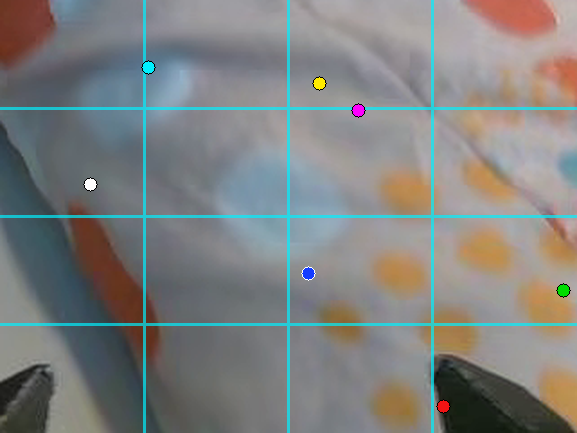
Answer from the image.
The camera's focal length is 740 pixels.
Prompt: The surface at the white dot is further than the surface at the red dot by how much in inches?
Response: 6in

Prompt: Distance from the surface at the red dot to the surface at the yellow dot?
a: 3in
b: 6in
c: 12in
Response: b

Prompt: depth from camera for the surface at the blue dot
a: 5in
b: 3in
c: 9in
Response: c

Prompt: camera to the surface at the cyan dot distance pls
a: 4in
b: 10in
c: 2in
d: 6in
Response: b

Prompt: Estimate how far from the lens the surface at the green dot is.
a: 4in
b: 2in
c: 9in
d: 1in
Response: c

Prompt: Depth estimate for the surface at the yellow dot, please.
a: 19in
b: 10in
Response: b

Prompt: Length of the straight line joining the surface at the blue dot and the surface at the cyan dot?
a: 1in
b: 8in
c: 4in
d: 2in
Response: c

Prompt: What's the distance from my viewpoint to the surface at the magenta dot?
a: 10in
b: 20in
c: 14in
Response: a

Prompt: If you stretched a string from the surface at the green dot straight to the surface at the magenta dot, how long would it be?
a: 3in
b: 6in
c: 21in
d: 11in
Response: a

